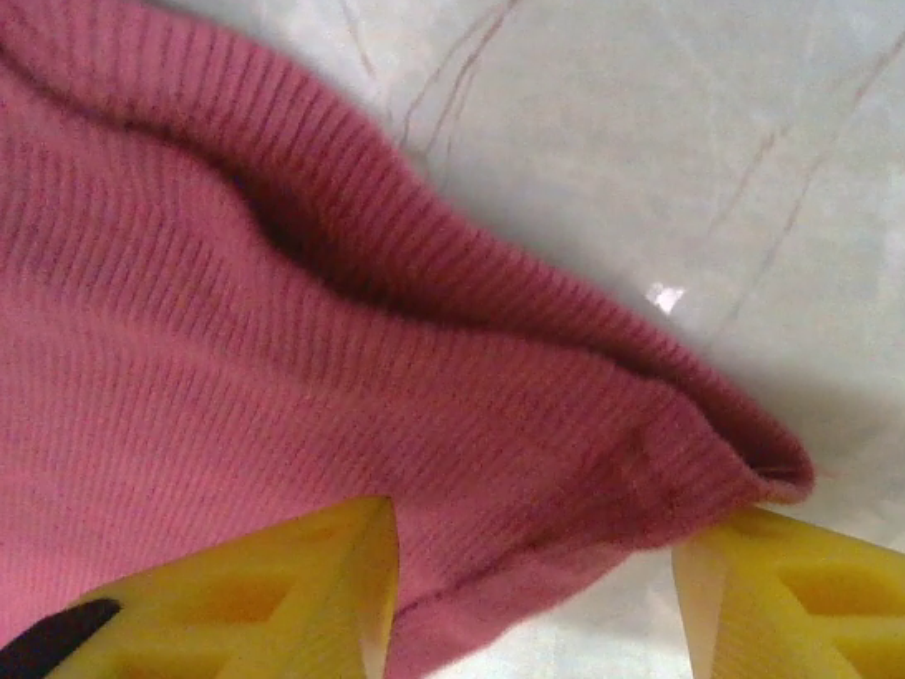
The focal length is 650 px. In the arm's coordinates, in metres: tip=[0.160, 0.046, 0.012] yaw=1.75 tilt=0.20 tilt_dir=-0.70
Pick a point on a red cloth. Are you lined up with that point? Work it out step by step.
Red cloth: at (256, 332)
Spot straight below the gripper: (535, 517)
Error right in the image ≈ -0.035 m
Error up in the image ≈ 0.032 m
Image right, in the arm's axes = (cos(yaw), sin(yaw)) = (cos(1.75), sin(1.75)) = (-0.178, 0.984)
Image up, in the arm's axes = (-sin(yaw), cos(yaw)) = (-0.984, -0.178)
Move = error right * image right + error up * image up = -0.035 * (-0.178, 0.984) + 0.032 * (-0.984, -0.178) = (-0.025, -0.040) m
Target = tip + move = (0.160, 0.046) + (-0.025, -0.040) = (0.135, 0.006) m
Distance to move = sqrt((-0.025)^2 + (-0.040)^2) = 0.047 m
Lined up (within 0.02 m)? 0.047 >= 0.02, so no
